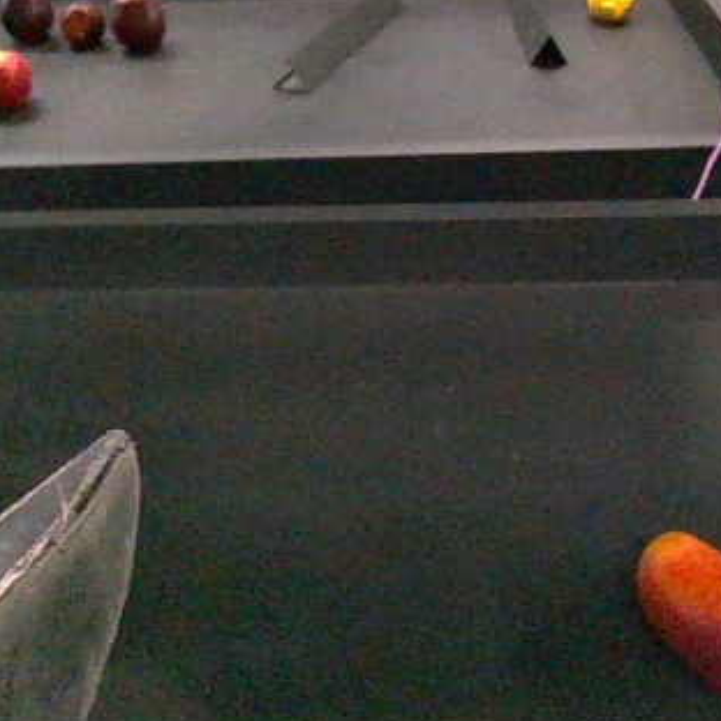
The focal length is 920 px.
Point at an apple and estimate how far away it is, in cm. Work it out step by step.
Pixel: (1, 75)
Edge pixels: (0, 51), (0, 109)
Size in the image = 109 − 51 = 58 px
Real size ≈ 7.1 cm
Depth = focal length × real size / size in the image = 920 × 7.1 / 58 = 112.6 cm
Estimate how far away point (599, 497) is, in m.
0.61
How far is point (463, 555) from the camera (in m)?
0.57
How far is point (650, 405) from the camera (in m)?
0.68
